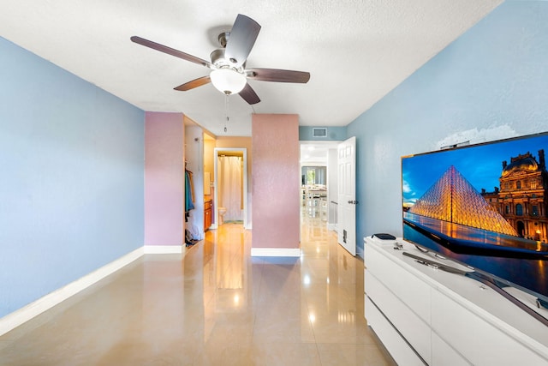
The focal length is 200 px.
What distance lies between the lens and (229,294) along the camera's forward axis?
7.65 feet

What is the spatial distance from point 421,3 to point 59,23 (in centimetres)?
267

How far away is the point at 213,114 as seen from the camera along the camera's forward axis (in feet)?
11.9

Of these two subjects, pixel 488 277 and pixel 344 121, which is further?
pixel 344 121

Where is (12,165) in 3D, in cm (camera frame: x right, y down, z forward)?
(-235, -15, 180)

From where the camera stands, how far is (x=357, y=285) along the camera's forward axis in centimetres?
252

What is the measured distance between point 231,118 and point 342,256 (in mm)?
3237

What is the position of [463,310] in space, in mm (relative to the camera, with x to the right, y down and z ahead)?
(872, 587, 924)

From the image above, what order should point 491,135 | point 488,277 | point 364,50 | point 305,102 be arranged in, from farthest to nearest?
point 305,102
point 364,50
point 491,135
point 488,277

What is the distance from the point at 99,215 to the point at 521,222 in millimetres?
3872

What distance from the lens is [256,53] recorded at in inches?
73.7

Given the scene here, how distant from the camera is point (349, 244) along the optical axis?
365cm

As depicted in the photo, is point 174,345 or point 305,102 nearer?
point 174,345

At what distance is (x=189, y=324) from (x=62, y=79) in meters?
2.90

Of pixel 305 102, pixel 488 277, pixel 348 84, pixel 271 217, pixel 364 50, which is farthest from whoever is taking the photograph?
pixel 271 217

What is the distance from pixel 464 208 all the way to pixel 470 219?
2.6 inches

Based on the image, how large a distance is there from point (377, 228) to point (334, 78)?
2133 mm

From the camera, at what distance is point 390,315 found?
145cm

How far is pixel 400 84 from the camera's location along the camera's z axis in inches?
93.8

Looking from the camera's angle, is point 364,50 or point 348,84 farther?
point 348,84

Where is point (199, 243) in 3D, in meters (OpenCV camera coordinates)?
(-1.57, 1.27, 4.27)

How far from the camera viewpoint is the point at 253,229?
3.54m

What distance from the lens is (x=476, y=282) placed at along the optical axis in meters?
1.07
